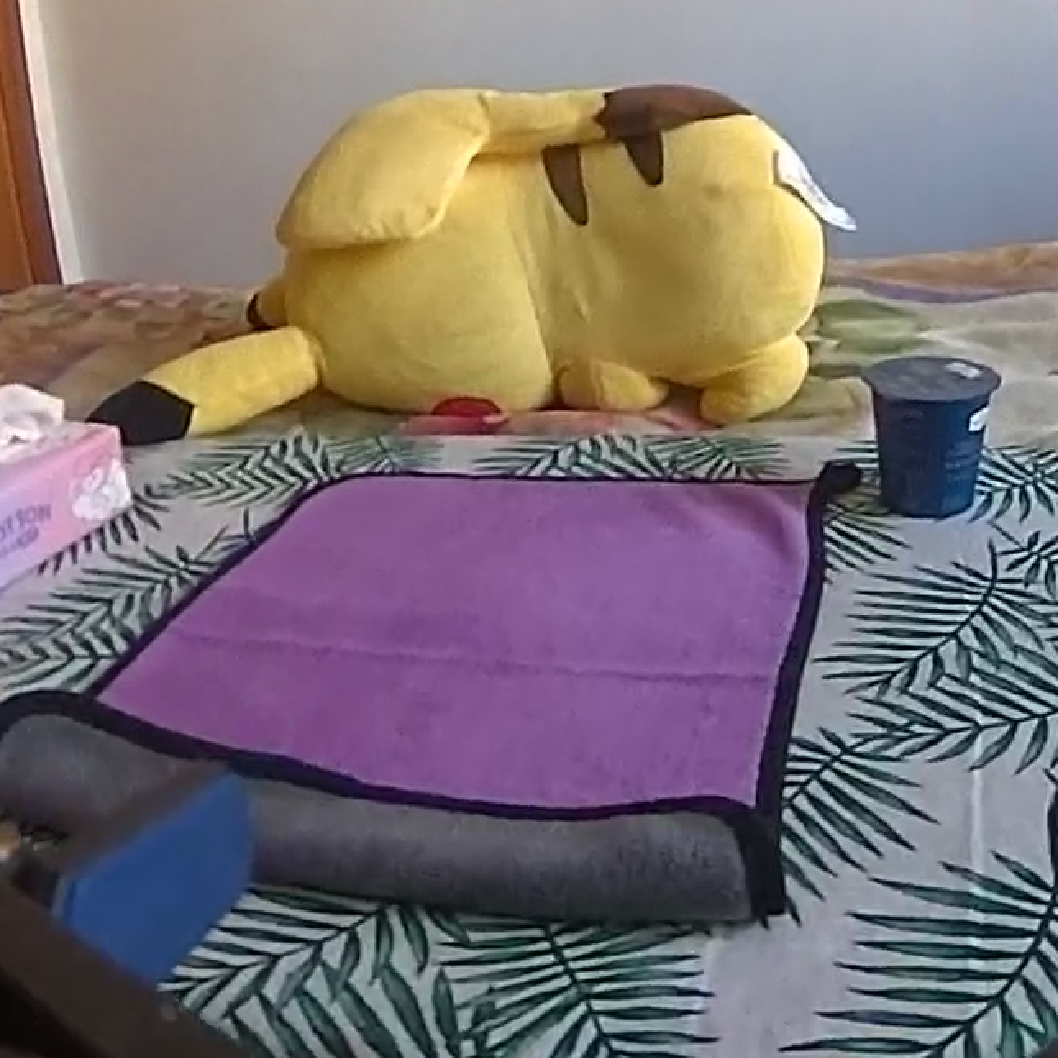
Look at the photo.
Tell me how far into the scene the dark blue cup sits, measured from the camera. 22.7 in
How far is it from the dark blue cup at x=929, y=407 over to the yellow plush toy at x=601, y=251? 11.9 in
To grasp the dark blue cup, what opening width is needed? 2.1 in
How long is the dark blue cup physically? 3.2 in
